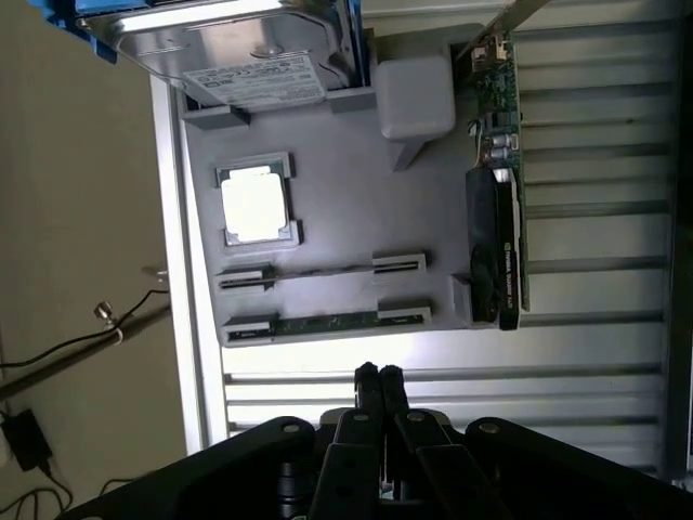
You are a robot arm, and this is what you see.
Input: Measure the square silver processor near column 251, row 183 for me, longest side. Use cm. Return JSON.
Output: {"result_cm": 6.4}
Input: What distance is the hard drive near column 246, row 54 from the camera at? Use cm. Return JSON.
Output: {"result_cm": 19.1}
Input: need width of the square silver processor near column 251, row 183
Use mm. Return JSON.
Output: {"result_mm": 45}
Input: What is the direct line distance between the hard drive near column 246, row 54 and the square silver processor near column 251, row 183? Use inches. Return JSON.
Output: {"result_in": 4.3}
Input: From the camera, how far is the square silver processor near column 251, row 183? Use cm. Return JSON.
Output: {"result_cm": 29.1}
